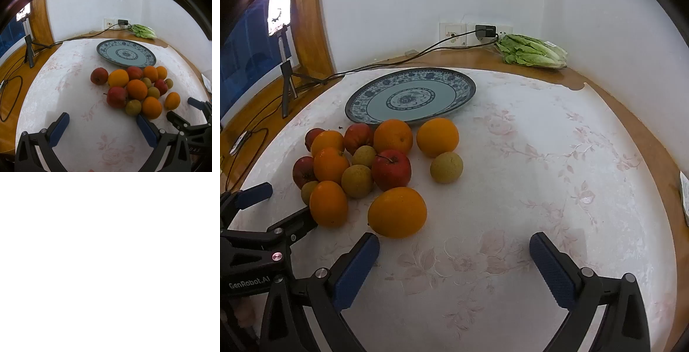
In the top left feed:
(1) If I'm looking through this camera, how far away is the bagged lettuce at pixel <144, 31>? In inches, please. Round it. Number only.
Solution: 14
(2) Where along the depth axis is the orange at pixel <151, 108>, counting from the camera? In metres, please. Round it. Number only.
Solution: 0.09
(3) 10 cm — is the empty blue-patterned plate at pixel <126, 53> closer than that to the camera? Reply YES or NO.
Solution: NO
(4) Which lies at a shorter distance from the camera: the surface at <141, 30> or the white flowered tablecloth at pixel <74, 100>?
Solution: white flowered tablecloth at pixel <74, 100>
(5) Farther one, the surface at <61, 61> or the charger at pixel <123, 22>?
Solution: charger at pixel <123, 22>
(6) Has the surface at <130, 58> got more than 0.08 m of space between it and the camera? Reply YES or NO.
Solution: YES
